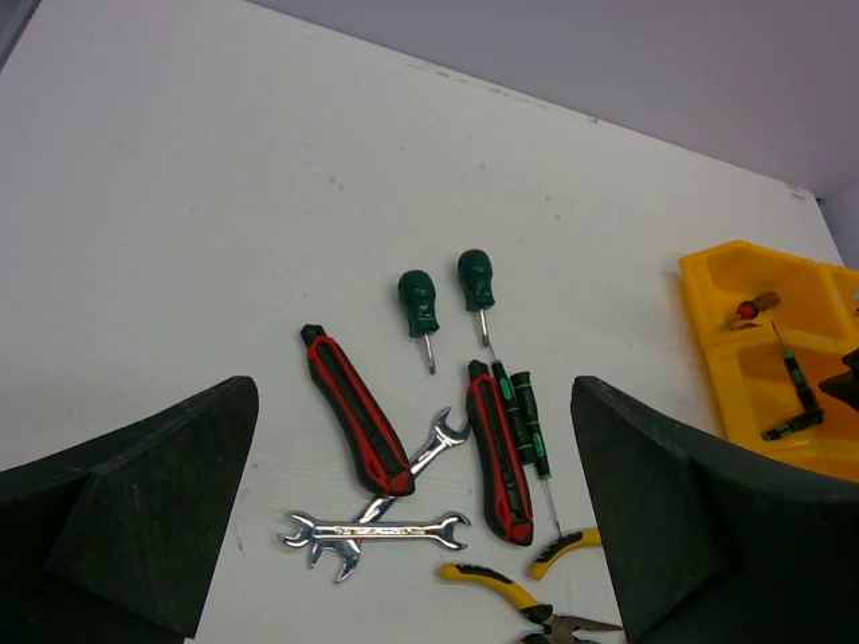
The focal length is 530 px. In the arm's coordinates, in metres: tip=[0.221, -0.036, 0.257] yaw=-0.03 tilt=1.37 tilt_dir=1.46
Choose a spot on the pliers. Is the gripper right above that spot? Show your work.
Pliers: pixel (538, 611)
Where the gripper would land: (298, 514)
Offset right in the picture ≈ 0.187 m
Offset up in the picture ≈ -0.064 m
Picture right, in the arm's axes = (cos(yaw), sin(yaw)) = (cos(-0.03), sin(-0.03)) = (1.000, -0.030)
Picture up, in the arm's axes = (-sin(yaw), cos(yaw)) = (0.030, 1.000)
Move = offset right × picture right + offset up × picture up = 0.187 × (1.000, -0.030) + (-0.064) × (0.030, 1.000) = (0.185, -0.070) m
Goal = tip + move = (0.221, -0.036) + (0.185, -0.070) = (0.406, -0.106) m
Distance to move = √(0.185² + (-0.070)²) = 0.198 m
Lined up (within 0.02 m)? 0.198 ≥ 0.02, so no
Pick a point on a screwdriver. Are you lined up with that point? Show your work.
Screwdriver: pixel (416, 287)
Where the gripper would land: (298, 514)
Offset right in the picture ≈ 0.079 m
Offset up in the picture ≈ 0.193 m
Picture right, in the arm's axes = (cos(yaw), sin(yaw)) = (cos(-0.03), sin(-0.03)) = (1.000, -0.030)
Picture up, in the arm's axes = (-sin(yaw), cos(yaw)) = (0.030, 1.000)
Move = offset right × picture right + offset up × picture up = 0.079 × (1.000, -0.030) + 0.193 × (0.030, 1.000) = (0.085, 0.191) m
Goal = tip + move = (0.221, -0.036) + (0.085, 0.191) = (0.306, 0.155) m
Distance to move = √(0.085² + 0.191²) = 0.209 m
Lined up (within 0.02 m)? 0.209 ≥ 0.02, so no
